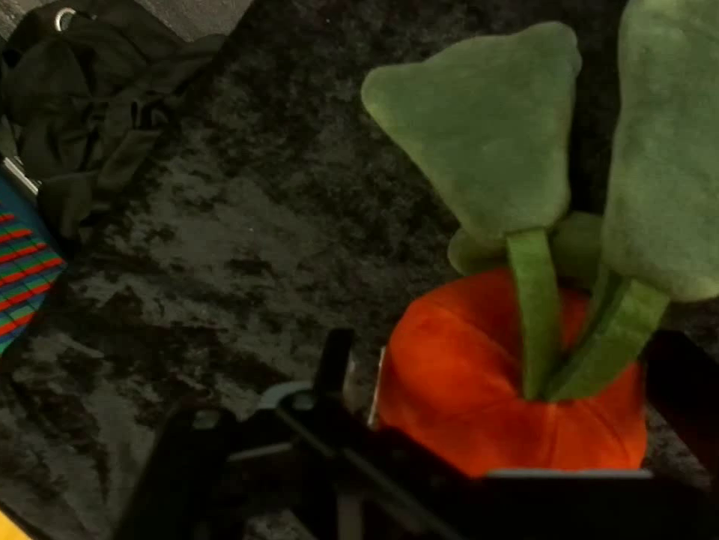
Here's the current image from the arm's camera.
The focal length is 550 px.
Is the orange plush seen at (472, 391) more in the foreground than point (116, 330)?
yes

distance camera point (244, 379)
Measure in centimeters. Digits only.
23.5

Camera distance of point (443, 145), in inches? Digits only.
5.6

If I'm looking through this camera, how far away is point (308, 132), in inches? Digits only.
7.8

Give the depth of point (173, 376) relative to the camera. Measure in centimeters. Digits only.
24.3

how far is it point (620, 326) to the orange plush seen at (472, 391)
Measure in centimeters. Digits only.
3.9

